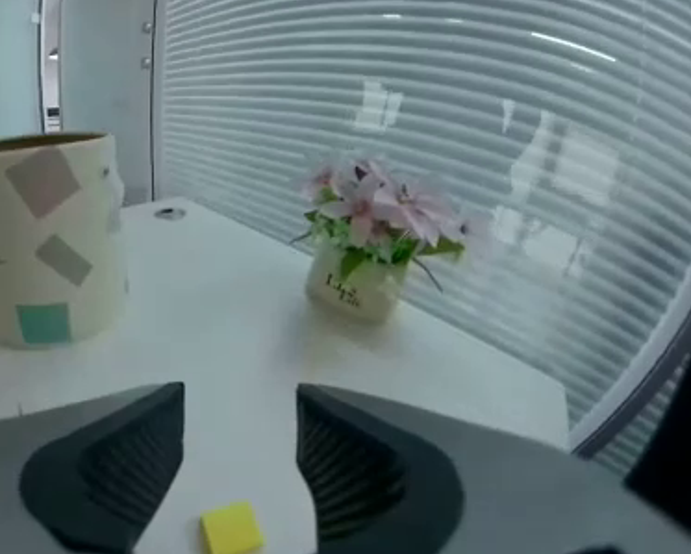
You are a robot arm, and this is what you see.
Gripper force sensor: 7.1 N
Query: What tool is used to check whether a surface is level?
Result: A spirit level.
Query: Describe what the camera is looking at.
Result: The camera looks past two dark gripper fingers at a white tabletop. A small pot of pink flowers stands on it, with a cream container patterned with coloured squares on the left and a small yellow object near the fingers. Behind the table is a glass wall with horizontal blinds.
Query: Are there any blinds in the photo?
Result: Yes, there are blinds with horizontal slats behind the table.
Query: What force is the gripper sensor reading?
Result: The gripper force sensor reads 7.1 N.
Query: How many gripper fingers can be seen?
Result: Two gripper fingers can be seen.
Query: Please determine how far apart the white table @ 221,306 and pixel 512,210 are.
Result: 37.2 cm
